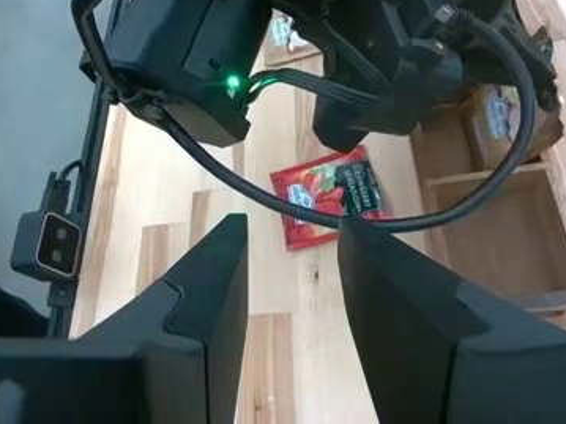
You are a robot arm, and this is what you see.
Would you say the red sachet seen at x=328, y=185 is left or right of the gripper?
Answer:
Right.
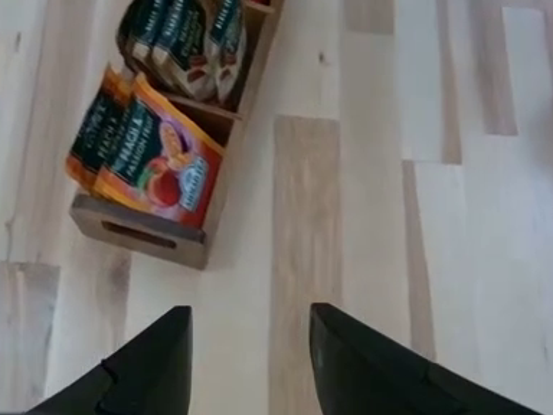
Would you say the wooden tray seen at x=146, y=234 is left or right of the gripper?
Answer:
Left.
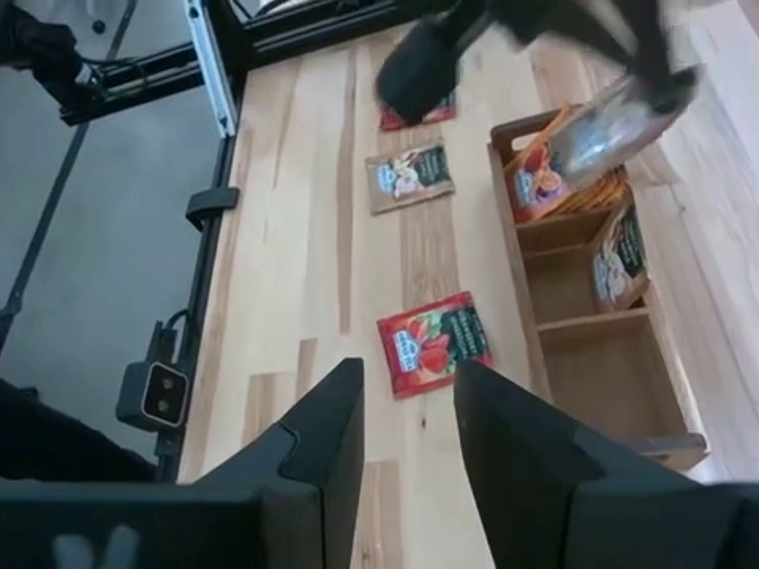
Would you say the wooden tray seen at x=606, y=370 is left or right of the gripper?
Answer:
Right.
